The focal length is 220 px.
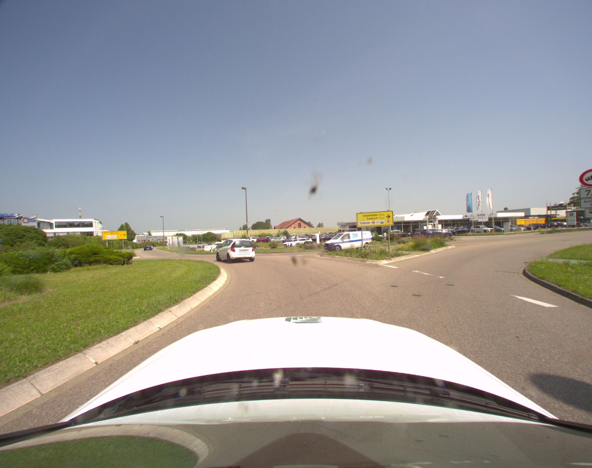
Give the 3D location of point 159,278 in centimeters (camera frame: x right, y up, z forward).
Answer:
(-488, -157, 766)

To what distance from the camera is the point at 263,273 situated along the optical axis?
358 inches

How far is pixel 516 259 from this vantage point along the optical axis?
38.9 feet

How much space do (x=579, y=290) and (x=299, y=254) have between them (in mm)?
15728

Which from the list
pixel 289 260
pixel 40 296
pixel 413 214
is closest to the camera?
pixel 40 296

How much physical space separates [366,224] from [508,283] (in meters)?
9.04

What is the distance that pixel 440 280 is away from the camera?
23.7 feet

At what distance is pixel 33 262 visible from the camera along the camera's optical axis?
1045cm

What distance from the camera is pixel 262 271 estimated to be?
987 cm

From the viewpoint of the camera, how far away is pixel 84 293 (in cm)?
553

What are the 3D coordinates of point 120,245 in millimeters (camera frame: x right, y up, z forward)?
(-55481, -3797, 68585)

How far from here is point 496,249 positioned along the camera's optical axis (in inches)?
660

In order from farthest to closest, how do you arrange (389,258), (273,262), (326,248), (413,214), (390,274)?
(413,214) > (326,248) > (273,262) > (389,258) > (390,274)

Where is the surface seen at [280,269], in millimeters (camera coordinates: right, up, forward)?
(-940, -1725, 10535)

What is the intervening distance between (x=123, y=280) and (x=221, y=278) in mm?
3125

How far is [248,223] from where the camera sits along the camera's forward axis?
85.7ft

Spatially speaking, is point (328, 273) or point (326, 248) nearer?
point (328, 273)

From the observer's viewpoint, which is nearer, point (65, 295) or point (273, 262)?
point (65, 295)

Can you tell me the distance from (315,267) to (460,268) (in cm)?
619

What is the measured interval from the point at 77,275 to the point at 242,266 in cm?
665

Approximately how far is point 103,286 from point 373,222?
14.0 m

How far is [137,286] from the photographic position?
20.6ft

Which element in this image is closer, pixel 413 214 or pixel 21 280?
pixel 21 280
